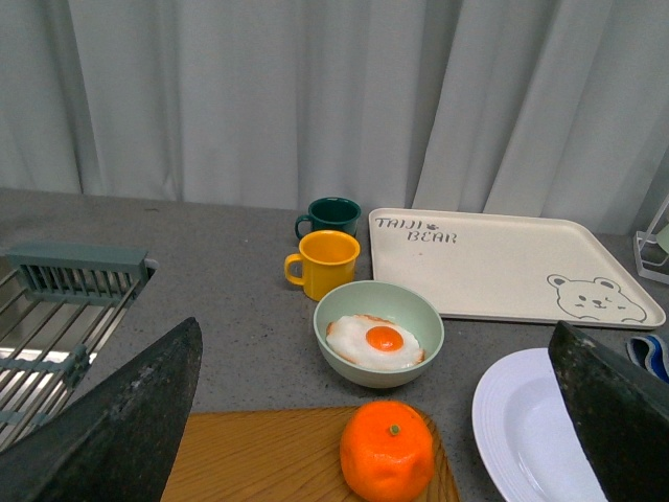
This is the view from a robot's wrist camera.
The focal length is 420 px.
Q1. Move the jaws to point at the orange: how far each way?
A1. right 3.0 cm, down 20.4 cm

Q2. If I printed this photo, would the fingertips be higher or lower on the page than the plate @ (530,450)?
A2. higher

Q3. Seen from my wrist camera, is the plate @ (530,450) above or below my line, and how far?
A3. down 26.9 cm

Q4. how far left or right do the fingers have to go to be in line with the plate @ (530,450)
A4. right 16.9 cm

